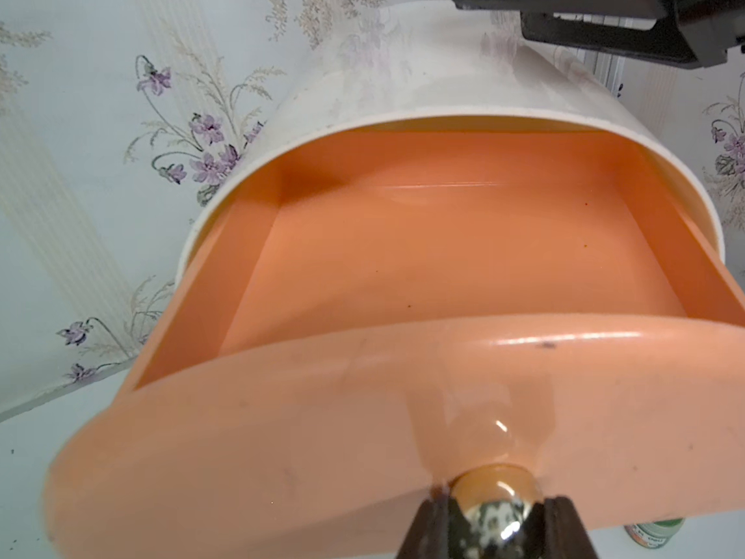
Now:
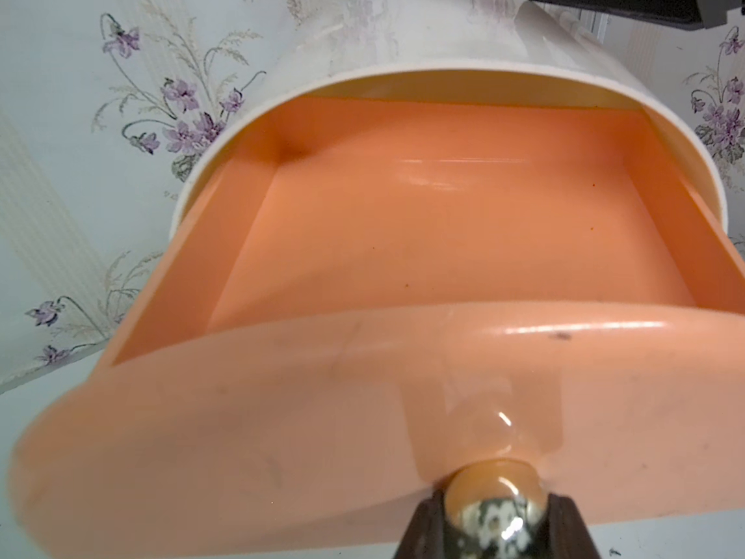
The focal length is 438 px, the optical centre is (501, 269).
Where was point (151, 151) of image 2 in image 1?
[178, 181]
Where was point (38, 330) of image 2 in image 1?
[67, 349]
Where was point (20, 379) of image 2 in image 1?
[48, 396]
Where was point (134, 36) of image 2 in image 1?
[166, 75]
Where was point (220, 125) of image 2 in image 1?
[243, 157]
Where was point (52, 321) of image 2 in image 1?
[80, 340]
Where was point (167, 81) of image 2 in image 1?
[195, 115]
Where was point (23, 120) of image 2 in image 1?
[62, 153]
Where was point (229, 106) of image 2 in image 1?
[253, 138]
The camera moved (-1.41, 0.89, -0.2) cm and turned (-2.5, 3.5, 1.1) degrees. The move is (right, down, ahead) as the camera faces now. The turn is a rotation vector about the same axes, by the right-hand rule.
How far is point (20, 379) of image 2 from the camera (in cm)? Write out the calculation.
Same point in image 1: (48, 396)
Lens distortion: small, but non-square pixels can throw off triangulation
Estimated depth ≈ 32.7 cm
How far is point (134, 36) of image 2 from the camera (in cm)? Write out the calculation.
Same point in image 1: (166, 75)
Lens distortion: small, but non-square pixels can throw off triangulation
Estimated depth ≈ 30.0 cm
